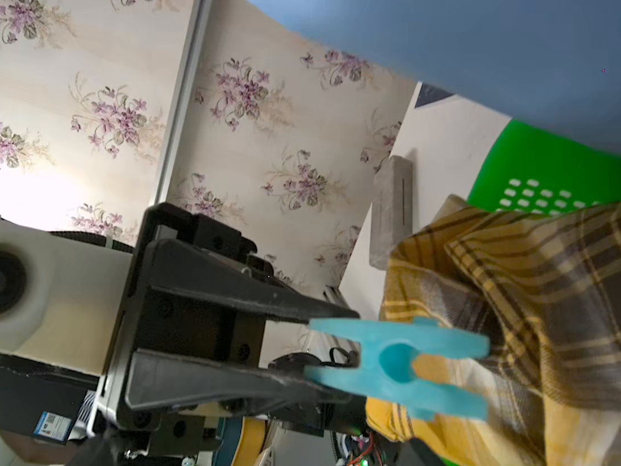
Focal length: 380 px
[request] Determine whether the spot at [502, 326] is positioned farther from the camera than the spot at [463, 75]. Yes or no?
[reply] yes
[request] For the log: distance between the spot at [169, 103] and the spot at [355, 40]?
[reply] 23 in
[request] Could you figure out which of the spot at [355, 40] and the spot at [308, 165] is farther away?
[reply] the spot at [308, 165]
